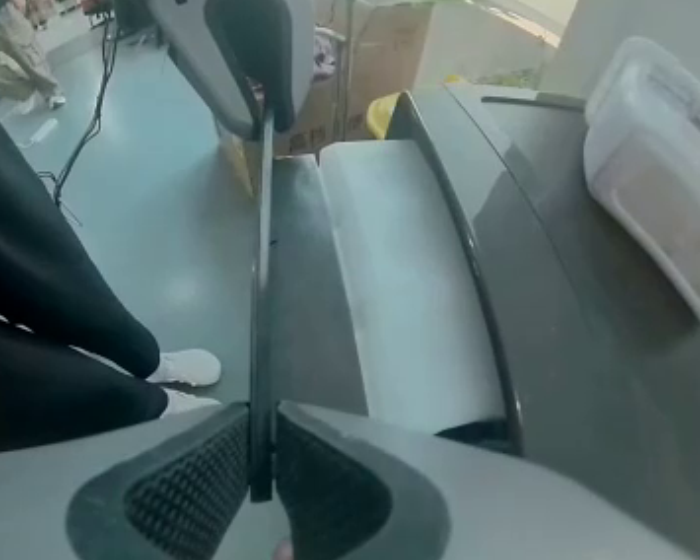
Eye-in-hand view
(1) Distance of point (448, 391) from camera < 5.3 centimeters?
Solution: No
(2) Distance of point (208, 182) from camera < 50 centimeters?
Solution: No
(3) Distance of point (87, 237) from camera < 50 centimeters?
Solution: No
(4) Distance of point (186, 377) from camera < 150 centimeters?
Solution: Yes
(5) Distance of point (180, 375) from camera < 180 centimeters?
Solution: Yes
